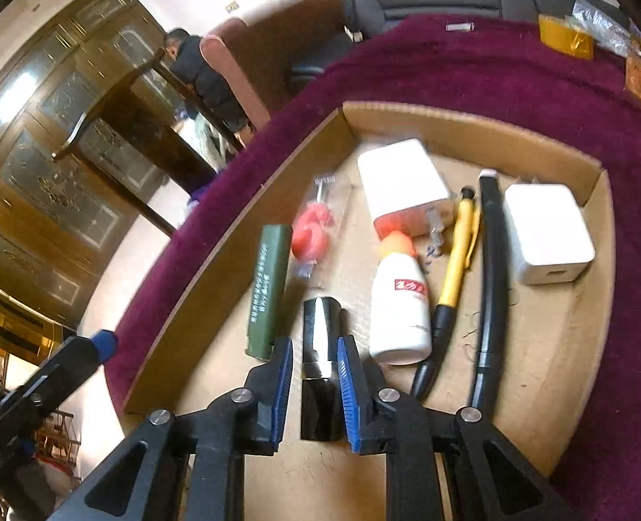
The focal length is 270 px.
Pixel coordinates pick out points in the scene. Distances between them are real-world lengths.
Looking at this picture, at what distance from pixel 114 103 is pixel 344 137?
687 millimetres

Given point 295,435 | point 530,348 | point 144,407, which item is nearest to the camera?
point 530,348

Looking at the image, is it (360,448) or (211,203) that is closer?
(360,448)

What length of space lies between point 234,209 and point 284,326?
5.26 inches

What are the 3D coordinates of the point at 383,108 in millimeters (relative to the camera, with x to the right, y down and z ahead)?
(46, -112, 173)

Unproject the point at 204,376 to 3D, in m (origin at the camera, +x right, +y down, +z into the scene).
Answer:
(-0.080, 0.080, 0.163)

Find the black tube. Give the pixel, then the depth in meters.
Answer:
(321, 337), 0.124 meters

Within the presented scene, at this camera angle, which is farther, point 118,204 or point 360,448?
point 118,204

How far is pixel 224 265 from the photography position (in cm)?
17.3

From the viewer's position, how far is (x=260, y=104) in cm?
107.7

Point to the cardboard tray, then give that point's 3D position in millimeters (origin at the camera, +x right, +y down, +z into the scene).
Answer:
(473,121), at (96, -88, 134)

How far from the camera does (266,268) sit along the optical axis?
15.0 cm

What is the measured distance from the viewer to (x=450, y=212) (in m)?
0.135

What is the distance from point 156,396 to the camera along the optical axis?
0.500ft

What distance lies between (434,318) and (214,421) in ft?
0.331

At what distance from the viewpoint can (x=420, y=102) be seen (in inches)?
8.45

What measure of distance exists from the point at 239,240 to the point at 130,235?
269.1 centimetres

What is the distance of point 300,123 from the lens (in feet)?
0.885

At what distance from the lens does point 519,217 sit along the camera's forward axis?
4.26 inches
